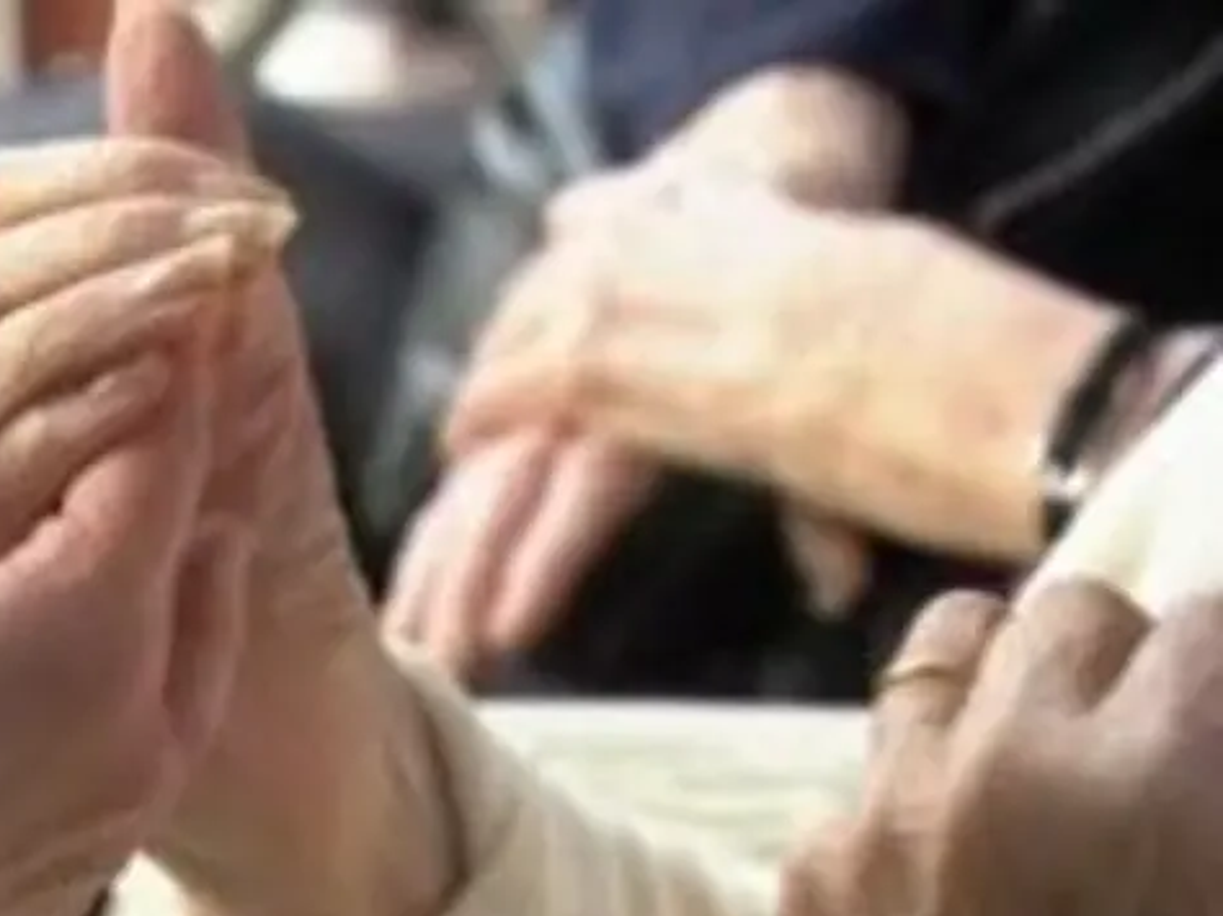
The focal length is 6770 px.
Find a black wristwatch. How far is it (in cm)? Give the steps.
Location: (1087, 424)
Edges: (1046, 537), (1131, 318)
Span in pixels = √((1131 − 1046)² + (537 − 318)²) = 235 px
Real span ≈ 6.0 cm
Distance = focal length × real span ÷ span in pixels = 6770 × 6.0 ÷ 235 = 172.9 cm
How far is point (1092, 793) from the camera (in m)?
1.31
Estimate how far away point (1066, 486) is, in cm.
172.5
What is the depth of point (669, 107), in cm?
194.5
